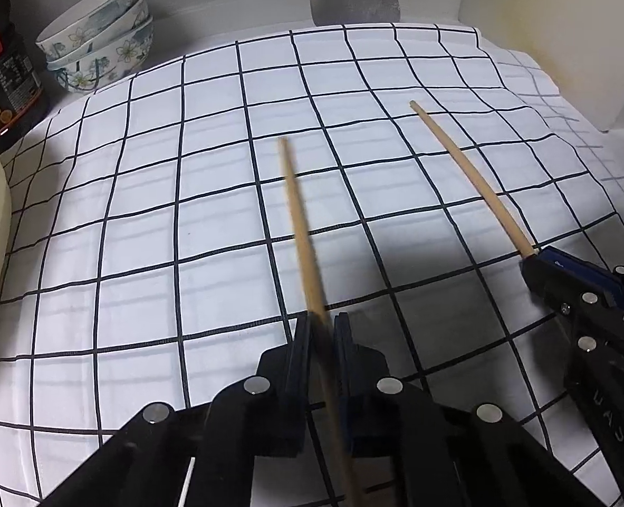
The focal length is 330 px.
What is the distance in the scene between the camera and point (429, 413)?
6.6 cm

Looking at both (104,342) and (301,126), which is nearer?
(104,342)

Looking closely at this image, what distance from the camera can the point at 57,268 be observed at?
0.478ft

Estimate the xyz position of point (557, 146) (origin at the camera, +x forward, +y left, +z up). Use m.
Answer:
(0.184, -0.186, 0.079)

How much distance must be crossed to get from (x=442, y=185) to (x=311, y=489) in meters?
0.163

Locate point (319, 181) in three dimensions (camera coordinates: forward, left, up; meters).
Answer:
(0.172, -0.004, 0.039)

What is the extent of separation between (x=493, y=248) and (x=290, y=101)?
0.166m

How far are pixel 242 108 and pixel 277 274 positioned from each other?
0.133 metres

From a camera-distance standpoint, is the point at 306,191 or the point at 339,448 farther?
the point at 306,191

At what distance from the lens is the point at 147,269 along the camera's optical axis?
14.6 cm

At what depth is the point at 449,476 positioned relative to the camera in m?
0.047

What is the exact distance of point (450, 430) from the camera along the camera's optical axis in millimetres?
66

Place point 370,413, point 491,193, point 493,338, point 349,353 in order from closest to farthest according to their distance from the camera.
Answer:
point 370,413 < point 349,353 < point 493,338 < point 491,193

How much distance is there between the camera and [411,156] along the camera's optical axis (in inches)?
7.15

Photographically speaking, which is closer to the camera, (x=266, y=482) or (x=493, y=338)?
(x=266, y=482)

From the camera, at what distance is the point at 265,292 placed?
0.458 ft

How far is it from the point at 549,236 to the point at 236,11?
1.247 feet

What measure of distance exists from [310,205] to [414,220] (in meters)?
0.053

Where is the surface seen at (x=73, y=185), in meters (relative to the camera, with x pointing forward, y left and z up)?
(0.179, 0.168, 0.046)

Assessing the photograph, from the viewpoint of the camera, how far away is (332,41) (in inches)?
9.20

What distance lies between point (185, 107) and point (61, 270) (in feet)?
0.474

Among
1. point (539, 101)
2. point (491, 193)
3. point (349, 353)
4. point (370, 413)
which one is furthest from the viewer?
point (539, 101)

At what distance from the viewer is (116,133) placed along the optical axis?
20.3 cm
